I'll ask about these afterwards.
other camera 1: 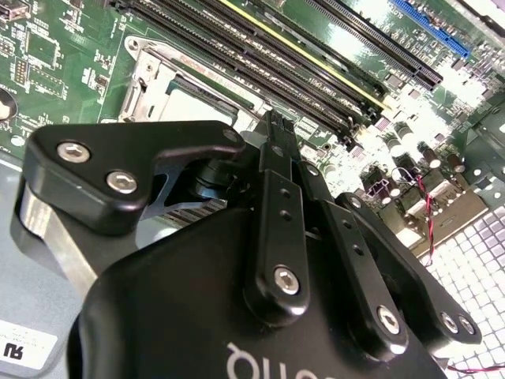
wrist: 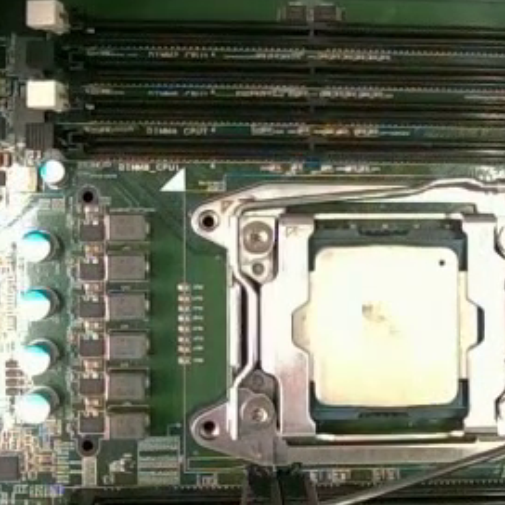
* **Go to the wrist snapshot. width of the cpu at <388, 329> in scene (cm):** 4
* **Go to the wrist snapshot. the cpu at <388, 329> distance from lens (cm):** 20
